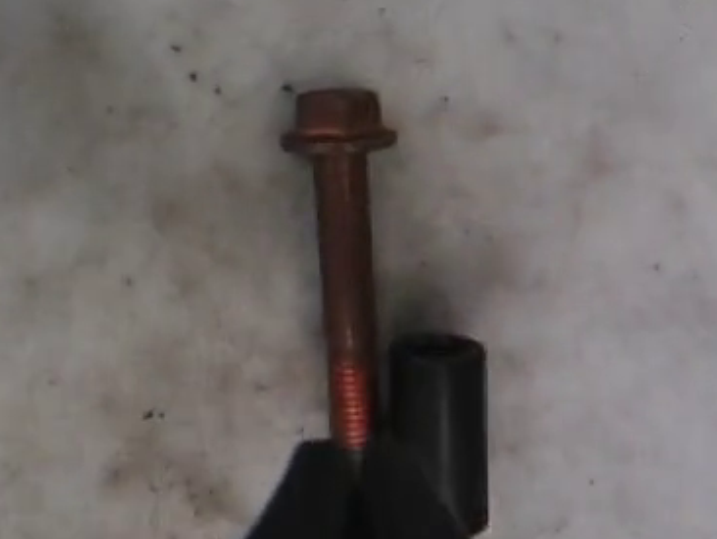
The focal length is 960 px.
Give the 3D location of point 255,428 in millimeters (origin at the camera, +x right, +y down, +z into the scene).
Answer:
(-19, 30, 181)

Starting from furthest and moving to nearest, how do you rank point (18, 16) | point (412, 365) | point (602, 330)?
1. point (602, 330)
2. point (412, 365)
3. point (18, 16)

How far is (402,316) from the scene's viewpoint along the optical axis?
0.613ft

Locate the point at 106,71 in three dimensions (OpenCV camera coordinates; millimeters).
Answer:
(-42, -33, 161)

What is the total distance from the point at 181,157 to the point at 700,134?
0.106 m

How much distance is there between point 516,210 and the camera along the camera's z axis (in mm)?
190

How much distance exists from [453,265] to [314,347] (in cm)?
3.2

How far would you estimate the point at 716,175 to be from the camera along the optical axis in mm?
203

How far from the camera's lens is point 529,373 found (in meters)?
0.198

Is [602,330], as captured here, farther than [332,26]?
Yes

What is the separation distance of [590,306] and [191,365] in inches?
3.23

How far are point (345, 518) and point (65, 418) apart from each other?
0.089 m

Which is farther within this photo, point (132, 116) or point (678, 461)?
point (678, 461)

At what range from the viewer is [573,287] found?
19.7 centimetres

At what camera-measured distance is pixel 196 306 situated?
17.3 cm

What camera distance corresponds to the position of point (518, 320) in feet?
0.639

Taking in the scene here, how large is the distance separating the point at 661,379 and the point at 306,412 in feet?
0.256

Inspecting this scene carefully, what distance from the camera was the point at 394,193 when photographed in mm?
182

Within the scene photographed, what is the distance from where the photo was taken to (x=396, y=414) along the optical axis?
7.07 inches

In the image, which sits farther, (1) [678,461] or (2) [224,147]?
(1) [678,461]

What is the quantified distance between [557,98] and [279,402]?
7.9 cm

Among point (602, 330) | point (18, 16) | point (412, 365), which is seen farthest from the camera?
point (602, 330)

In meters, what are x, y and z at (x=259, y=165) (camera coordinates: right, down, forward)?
(-0.018, -0.019, 0.172)
